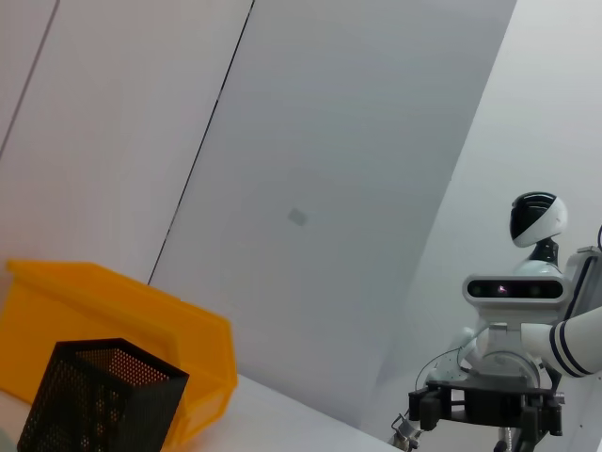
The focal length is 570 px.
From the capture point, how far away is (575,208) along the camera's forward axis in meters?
2.27

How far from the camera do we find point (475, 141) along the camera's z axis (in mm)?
2347

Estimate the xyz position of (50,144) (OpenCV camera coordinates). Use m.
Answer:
(-0.256, -0.088, 0.606)

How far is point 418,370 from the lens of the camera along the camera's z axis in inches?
87.61

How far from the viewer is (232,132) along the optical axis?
915mm

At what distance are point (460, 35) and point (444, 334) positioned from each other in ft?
5.24

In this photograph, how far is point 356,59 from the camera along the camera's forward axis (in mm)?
888

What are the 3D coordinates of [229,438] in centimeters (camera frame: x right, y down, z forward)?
(-7.1, 22.9, 62.8)

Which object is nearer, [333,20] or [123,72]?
[123,72]

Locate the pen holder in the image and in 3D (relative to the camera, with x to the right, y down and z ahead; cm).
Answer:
[100, 400], at (-12.7, 11.3, 37.9)

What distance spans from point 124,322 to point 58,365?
11.5cm

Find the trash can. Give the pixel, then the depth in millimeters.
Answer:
(123, 321), 508 millimeters

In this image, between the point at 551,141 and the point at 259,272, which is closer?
the point at 259,272

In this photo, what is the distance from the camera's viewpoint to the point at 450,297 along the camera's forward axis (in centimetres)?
227.6

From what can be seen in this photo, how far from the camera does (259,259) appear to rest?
2.959ft

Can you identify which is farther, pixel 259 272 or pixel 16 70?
pixel 259 272

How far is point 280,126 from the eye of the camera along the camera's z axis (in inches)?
35.58

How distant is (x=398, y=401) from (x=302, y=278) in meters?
1.50

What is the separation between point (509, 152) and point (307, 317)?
5.662 feet
